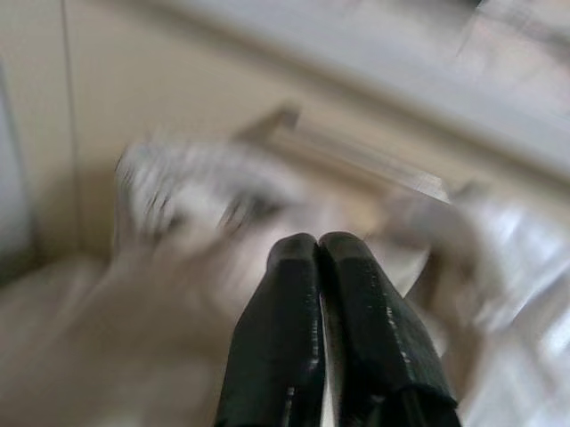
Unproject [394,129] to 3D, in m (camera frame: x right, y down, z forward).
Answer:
(0.081, -0.067, 0.265)

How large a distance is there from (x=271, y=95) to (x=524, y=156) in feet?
0.655

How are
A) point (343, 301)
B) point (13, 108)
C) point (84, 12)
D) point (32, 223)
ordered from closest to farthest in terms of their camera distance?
point (343, 301) → point (84, 12) → point (13, 108) → point (32, 223)

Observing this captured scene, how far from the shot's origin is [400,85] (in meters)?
0.238

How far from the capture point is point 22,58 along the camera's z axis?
10.45 inches

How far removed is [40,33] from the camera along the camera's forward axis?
250mm

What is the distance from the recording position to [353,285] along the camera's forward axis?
6.9 cm

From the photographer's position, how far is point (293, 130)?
27.3cm

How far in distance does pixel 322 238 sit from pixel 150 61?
229 mm

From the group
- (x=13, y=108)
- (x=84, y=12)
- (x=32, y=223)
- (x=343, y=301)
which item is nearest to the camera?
(x=343, y=301)

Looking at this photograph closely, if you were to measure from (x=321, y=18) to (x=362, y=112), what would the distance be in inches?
2.90

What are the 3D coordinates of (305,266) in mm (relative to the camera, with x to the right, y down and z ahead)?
(4, 10, 74)

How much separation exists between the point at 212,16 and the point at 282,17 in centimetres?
4.9

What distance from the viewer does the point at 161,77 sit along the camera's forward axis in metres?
0.261

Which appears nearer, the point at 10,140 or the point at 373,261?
the point at 373,261

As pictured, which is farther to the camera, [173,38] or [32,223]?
[32,223]

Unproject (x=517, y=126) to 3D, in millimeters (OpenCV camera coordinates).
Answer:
(163, -65, 248)

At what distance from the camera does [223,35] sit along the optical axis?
235 mm

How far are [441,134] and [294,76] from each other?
118mm

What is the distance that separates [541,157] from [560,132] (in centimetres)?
2.4

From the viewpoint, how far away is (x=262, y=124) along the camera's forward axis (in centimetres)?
27.5

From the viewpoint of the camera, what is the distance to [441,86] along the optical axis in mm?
232

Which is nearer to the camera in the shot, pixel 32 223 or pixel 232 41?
pixel 232 41
